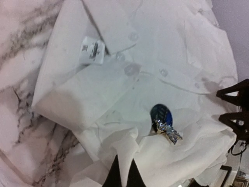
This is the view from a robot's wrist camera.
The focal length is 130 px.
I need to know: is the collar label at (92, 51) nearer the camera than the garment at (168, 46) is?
Yes

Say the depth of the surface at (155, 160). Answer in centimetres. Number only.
15.4

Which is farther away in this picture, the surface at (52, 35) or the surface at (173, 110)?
surface at (173, 110)

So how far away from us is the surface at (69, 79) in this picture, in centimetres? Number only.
12.7

